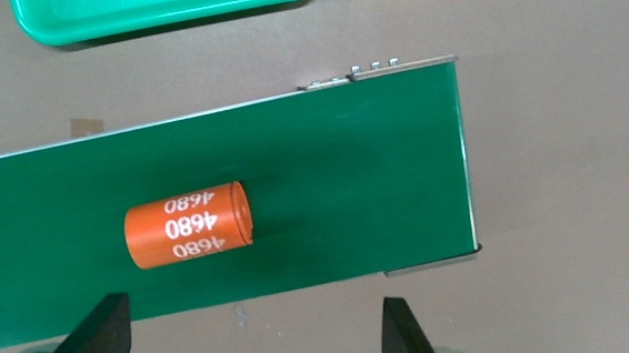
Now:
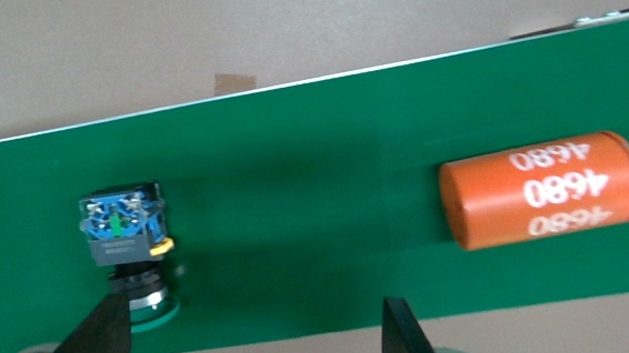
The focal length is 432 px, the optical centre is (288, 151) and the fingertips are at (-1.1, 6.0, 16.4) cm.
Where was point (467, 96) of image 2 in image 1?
[233, 140]
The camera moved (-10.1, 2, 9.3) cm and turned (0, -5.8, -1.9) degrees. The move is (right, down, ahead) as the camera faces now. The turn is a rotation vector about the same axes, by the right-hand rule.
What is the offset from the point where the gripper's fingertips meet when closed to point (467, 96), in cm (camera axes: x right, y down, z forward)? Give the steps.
Same point in image 1: (233, 140)
Lens distortion: small
With the camera's turn undone = (233, 140) rotated by (0, 5.8, 1.9) degrees = (277, 139)
Shift in x = 277 - 467 = -190 px
Pixels from centre = 277 - 288 = -11 px
Depth = (focal length · move right - pixels from centre · move ahead) / shift = (432 · (-10.1) - (-11) · 9.3) / (-190) = (-4363.2 - (-102.3)) / (-190) = -4260.9 / (-190) = 22.4 cm
Right of the camera = (x - centre x) · depth / focal length = (467 - 288) · 22.4 / 432 = 9.3 cm
Down from the camera = (y - centre y) · depth / focal length = (96 - 151) · 22.4 / 432 = -2.9 cm
From the fingertips = (right, down, depth) - fingertips = (9.3, -2.9, 22.4) - (-1.1, 6.0, 16.4) = (10.4, -8.9, 6.0) cm
If I closed now, would that point be between the fingertips? no
